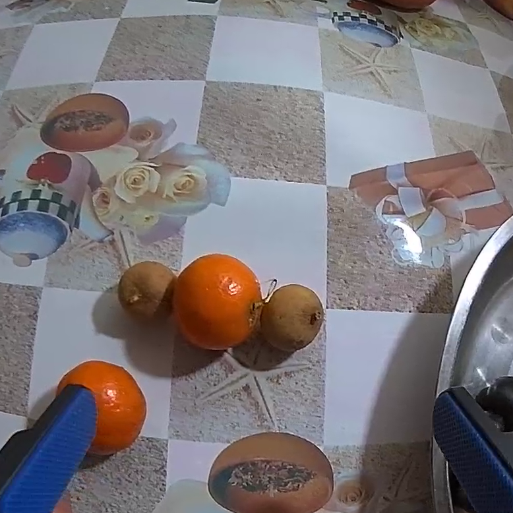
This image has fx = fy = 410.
Operator: Hauling the small brown fruit at (293, 314) over to the orange at (117, 395), which side of the small brown fruit at (293, 314) is the trailing side, right or left?
Robot: right
Operator: With x increasing toward the image's left edge, which of the orange at (117, 395) or the small brown fruit at (293, 314) has the larger x?
Robot: the orange
